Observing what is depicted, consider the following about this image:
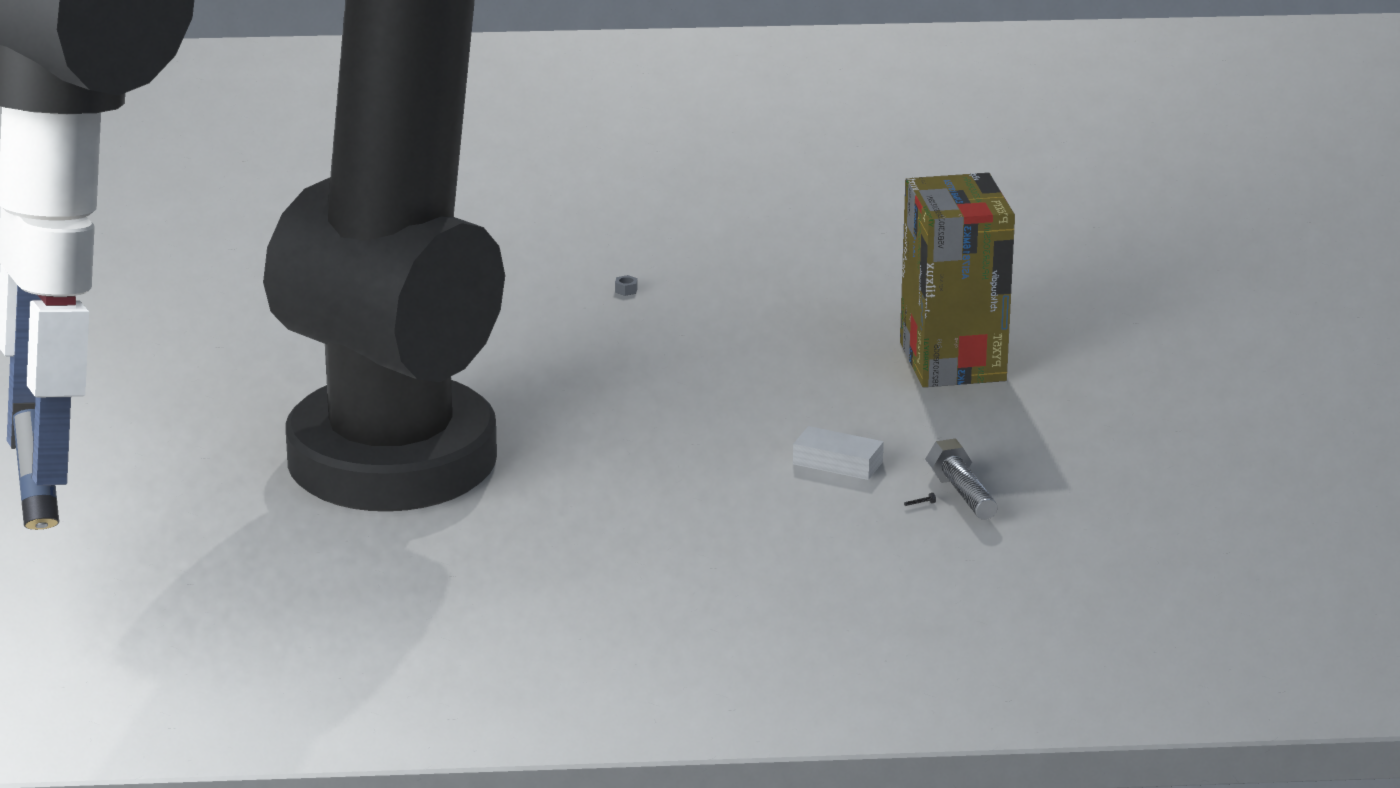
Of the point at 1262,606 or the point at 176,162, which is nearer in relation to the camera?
the point at 1262,606

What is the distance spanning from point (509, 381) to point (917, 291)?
0.970ft

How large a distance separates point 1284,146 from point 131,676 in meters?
1.156

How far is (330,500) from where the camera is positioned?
2.279 m

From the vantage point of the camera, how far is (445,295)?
7.323ft

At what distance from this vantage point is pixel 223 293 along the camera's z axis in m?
2.566

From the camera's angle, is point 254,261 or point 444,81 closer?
point 444,81

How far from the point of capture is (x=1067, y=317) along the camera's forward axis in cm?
253.5

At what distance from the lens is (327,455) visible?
2.271 metres

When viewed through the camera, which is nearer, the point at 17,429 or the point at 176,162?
the point at 17,429

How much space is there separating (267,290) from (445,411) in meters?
0.144

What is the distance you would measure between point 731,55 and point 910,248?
593 millimetres

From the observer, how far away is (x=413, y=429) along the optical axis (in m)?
2.282

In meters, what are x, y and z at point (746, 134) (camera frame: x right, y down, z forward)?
(0.038, -0.214, 2.833)

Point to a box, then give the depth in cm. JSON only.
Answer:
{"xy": [956, 279], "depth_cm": 239.8}

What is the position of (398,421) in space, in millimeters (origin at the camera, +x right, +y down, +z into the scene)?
(-199, 18, 2274)

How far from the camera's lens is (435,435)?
90.39 inches

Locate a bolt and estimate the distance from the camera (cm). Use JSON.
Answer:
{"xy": [961, 476], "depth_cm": 228.2}

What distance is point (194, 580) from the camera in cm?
219.6
